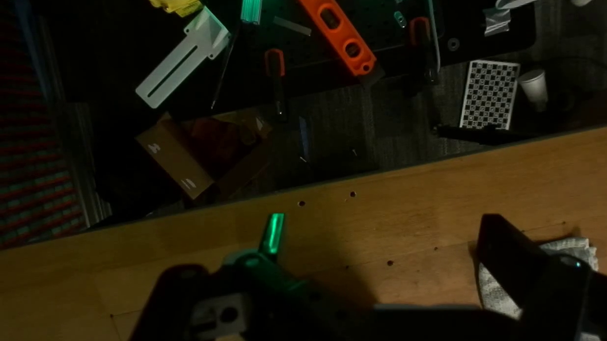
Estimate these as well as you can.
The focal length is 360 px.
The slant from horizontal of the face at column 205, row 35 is 9 degrees.
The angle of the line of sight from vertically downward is 10 degrees.
